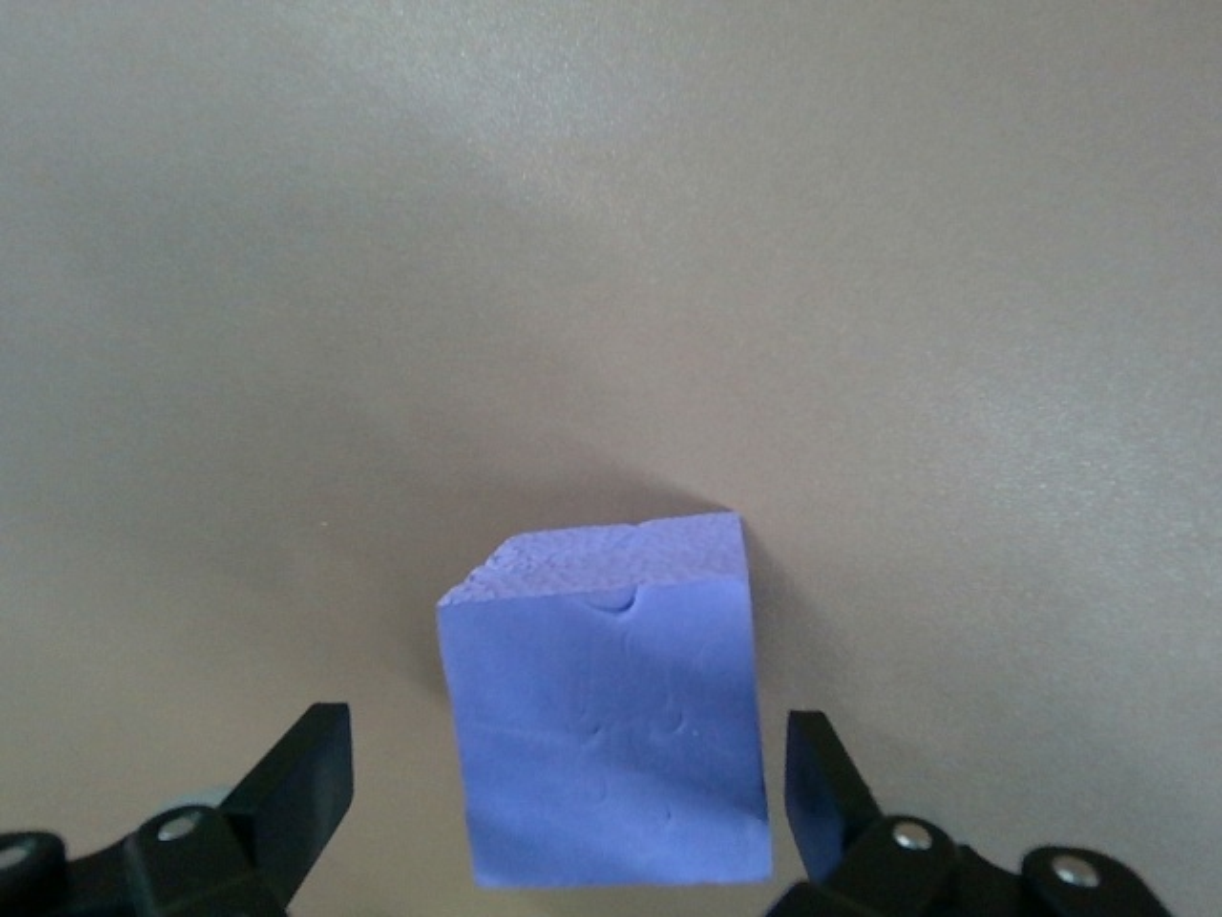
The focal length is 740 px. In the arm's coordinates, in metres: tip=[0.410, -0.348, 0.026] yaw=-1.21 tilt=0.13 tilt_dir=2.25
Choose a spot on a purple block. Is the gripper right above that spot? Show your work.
Purple block: at (608, 717)
Spot straight below the gripper: (570, 746)
Error right in the image ~ 0.013 m
Error up in the image ~ 0.020 m
Image right, in the arm's axes = (cos(yaw), sin(yaw)) = (cos(-1.21), sin(-1.21)) = (0.353, -0.936)
Image up, in the arm's axes = (-sin(yaw), cos(yaw)) = (0.936, 0.353)
Move = error right * image right + error up * image up = 0.013 * (0.353, -0.936) + 0.020 * (0.936, 0.353) = (0.023, -0.005) m
Goal = tip + move = (0.410, -0.348) + (0.023, -0.005) = (0.433, -0.353) m
Length of the move = sqrt(0.023**2 + (-0.005)**2) = 0.024 m
Lined up (within 0.02 m)? 0.024 >= 0.02, so no
